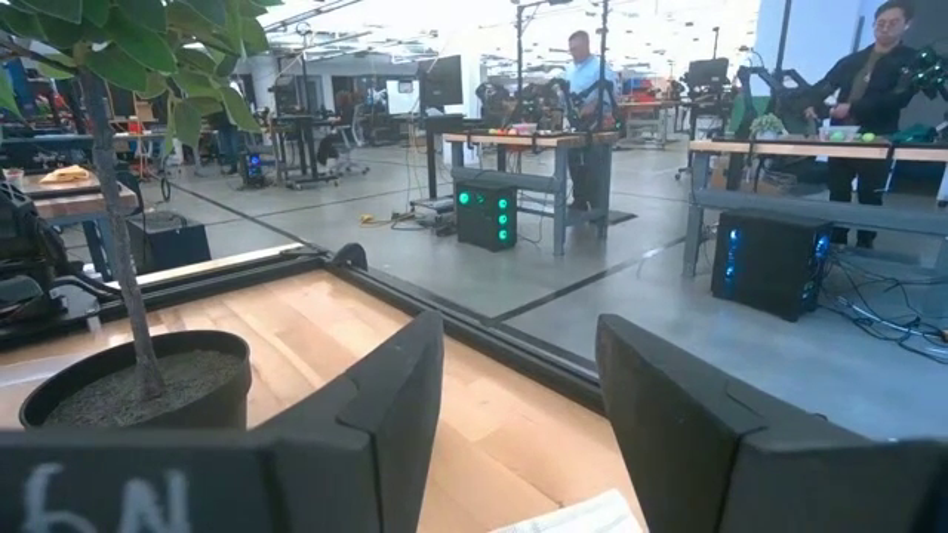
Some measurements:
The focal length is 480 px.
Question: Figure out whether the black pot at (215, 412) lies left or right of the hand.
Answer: Left.

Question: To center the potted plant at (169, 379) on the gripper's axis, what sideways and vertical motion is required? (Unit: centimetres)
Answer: Left: 22.7 cm, down: 13.7 cm.

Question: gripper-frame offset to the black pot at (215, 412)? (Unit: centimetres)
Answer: Left: 17.6 cm, down: 13.7 cm, forward: 15.2 cm.

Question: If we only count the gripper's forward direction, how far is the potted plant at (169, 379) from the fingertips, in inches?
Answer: About 7.4 in.

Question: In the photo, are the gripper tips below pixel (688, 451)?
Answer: No.

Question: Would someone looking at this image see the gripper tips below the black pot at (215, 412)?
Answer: No.

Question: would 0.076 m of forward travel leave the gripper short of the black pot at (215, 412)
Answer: Yes.

